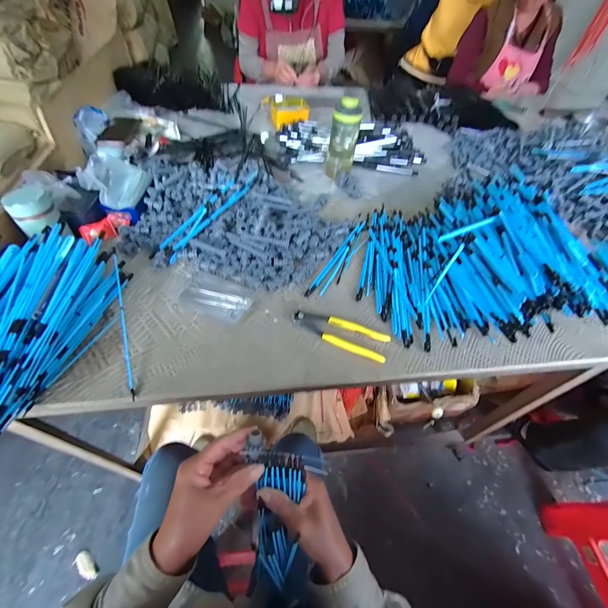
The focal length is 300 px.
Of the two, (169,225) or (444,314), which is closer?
(444,314)

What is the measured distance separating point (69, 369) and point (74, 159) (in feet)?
1.696

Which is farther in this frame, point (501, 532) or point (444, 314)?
point (501, 532)

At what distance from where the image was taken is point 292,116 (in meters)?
0.917

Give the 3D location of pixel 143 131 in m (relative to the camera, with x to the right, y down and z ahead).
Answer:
(-0.423, -0.453, 0.802)

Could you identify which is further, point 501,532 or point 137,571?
point 501,532

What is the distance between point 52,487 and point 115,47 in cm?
136.4

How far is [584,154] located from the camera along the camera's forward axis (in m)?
0.813

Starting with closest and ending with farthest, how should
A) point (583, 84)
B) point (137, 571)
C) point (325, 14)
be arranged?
point (137, 571)
point (325, 14)
point (583, 84)

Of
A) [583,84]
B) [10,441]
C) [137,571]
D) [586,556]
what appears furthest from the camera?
[583,84]

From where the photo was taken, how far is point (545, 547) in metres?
0.944

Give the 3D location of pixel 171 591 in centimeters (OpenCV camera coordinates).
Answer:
(-12.8, 27.7, 29.4)

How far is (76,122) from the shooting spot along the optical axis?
70.6 cm

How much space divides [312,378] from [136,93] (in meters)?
1.049

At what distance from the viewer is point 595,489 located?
3.398 ft

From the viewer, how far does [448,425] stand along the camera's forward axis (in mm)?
1170

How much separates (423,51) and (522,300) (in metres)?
1.821

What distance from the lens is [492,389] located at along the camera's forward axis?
122.8cm

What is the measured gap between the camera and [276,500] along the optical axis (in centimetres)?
33.7

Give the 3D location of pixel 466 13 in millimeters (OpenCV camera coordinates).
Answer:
(785, -1402, 1470)

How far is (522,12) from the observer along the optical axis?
4.071ft

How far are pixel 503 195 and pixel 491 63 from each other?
1183 millimetres

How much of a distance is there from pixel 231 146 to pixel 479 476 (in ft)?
4.380
